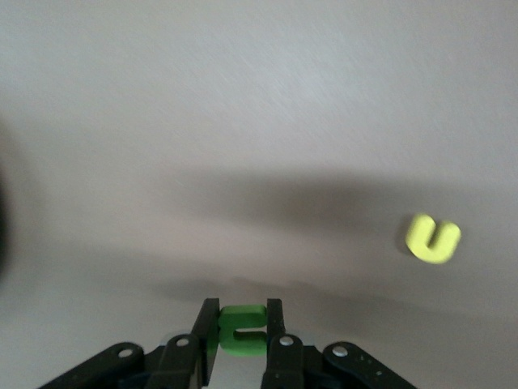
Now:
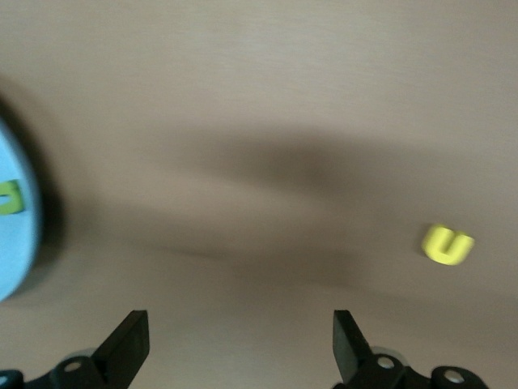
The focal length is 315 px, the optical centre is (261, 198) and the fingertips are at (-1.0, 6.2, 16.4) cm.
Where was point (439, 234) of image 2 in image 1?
[421, 225]
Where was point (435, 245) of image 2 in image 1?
[418, 239]
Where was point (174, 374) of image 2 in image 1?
out of view
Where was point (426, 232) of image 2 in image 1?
[409, 225]
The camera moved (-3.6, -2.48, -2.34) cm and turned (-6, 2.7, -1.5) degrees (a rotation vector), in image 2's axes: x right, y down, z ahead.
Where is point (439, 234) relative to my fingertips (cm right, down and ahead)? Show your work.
Match in image 1: (421, 225)
Lens distortion: small
Corrected for the turn = (421, 225) rotated by (6, -2.7, 1.5) degrees = (402, 196)
Parallax in y = 196 - 234 = -38 px
Pixels from centre = 196 - 198 = -2 px
Depth = (focal length * move down - pixels from centre * move ahead) / parallax = (315 * (-2.48) - (-2) * (-2.34)) / (-38) = (-781.2 - 4.68) / (-38) = -785.88 / (-38) = 20.7 cm
Right of the camera: about 11.9 cm
Down from the camera: about 2.4 cm
From the fingertips = (right, down, depth) - fingertips = (11.9, 2.4, 20.7) - (-1.0, 6.2, 16.4) = (12.9, -3.8, 4.3) cm
Would the fingertips close on that exact spot? no
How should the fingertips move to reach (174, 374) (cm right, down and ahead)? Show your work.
Match in image 1: out of view, so can't triangulate
Estimated depth: about 27.6 cm
Right of the camera: about -7.7 cm
Down from the camera: about 15.7 cm
From the fingertips = (right, down, depth) - fingertips = (-7.7, 15.7, 27.6) - (-1.0, 6.2, 16.4) = (-6.7, 9.5, 11.2) cm
Would the fingertips close on that exact spot? no
